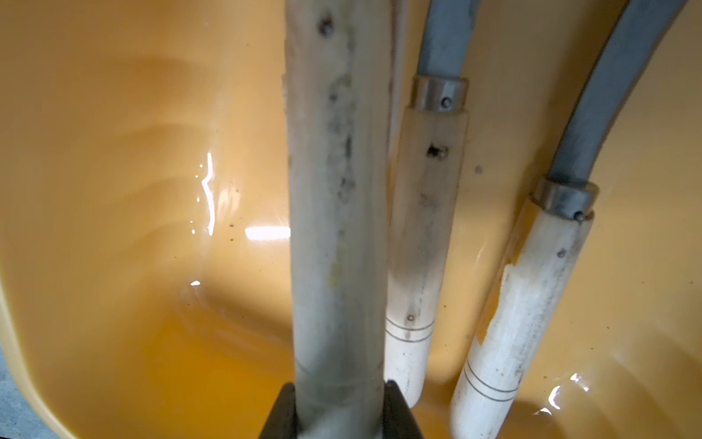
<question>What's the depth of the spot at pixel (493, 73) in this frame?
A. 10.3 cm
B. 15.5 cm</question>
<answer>A. 10.3 cm</answer>
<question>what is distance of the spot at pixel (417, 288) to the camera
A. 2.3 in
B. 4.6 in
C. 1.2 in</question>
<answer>B. 4.6 in</answer>
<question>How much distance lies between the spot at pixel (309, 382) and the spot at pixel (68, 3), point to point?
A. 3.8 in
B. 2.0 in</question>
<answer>A. 3.8 in</answer>
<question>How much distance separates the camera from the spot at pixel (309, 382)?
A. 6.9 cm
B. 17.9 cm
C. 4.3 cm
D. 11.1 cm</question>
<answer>A. 6.9 cm</answer>
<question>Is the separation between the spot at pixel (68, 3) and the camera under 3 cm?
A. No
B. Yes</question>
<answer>A. No</answer>
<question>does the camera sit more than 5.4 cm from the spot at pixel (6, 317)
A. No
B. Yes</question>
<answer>B. Yes</answer>
